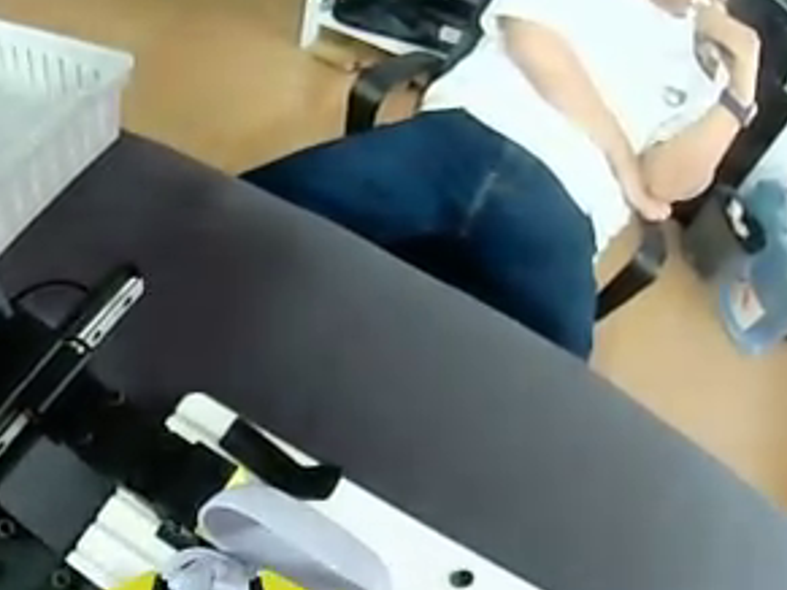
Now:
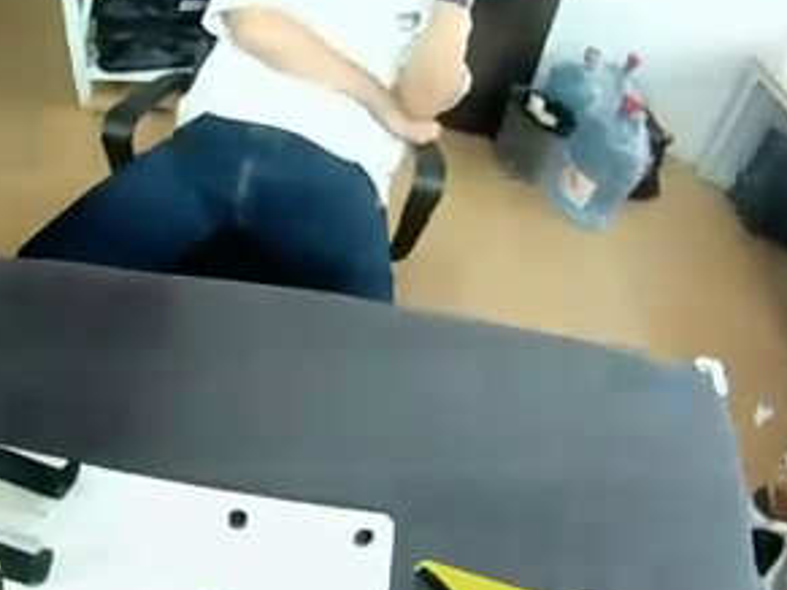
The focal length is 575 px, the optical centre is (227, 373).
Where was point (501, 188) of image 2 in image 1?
[677, 277]
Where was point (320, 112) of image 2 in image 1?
[570, 152]
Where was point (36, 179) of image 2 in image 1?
[239, 104]
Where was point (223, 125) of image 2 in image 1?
[478, 129]
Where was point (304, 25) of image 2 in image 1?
[581, 61]
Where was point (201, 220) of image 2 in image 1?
[427, 215]
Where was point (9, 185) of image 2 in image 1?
[210, 100]
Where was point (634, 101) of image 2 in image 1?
out of view
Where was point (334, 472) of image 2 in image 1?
[551, 556]
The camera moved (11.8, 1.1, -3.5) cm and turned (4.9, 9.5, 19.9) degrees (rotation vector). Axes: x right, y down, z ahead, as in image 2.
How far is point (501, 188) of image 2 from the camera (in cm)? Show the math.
Same point in image 1: (677, 277)
Lens distortion: too large to triangulate
Depth by eye ≈ 172.7 cm
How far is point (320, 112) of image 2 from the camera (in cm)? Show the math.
Same point in image 1: (570, 152)
Lens distortion: too large to triangulate
Depth by eye ≈ 86.2 cm
